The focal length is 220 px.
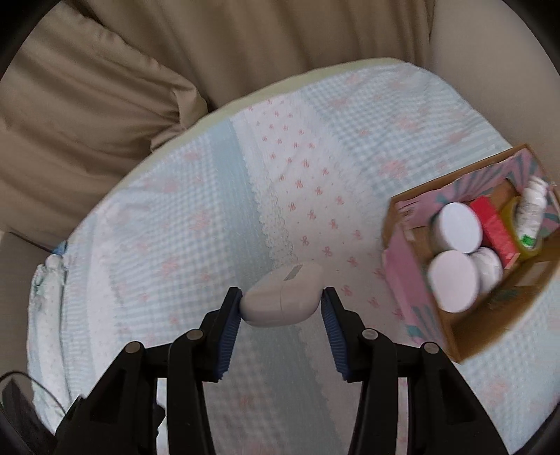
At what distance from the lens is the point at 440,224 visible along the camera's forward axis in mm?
196

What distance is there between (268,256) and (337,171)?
0.170 metres

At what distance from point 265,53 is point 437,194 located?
614 millimetres

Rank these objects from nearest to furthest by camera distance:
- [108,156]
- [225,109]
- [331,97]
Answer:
[331,97]
[225,109]
[108,156]

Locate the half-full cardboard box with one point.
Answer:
(464, 335)

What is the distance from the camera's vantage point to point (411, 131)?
11.80 inches

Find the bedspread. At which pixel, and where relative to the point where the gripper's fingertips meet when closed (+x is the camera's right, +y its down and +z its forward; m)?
(196, 217), offset (-0.157, -0.073, 0.249)

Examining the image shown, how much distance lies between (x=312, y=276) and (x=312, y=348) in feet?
0.572

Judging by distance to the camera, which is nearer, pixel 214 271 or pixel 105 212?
pixel 214 271

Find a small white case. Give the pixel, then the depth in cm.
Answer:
[283, 296], 10.2 cm

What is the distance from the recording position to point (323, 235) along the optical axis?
0.293 m

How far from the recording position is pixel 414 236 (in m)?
0.237

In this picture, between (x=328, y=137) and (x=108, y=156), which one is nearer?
(x=328, y=137)

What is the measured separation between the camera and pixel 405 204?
18.5 centimetres

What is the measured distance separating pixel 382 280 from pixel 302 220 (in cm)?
14.1

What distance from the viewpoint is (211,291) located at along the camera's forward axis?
31.2 cm

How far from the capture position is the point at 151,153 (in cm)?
64.8

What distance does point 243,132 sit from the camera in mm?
428

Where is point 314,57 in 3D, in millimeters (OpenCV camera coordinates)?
(112, -592, 515)

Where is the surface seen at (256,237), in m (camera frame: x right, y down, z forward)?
(-0.036, 0.000, 0.325)
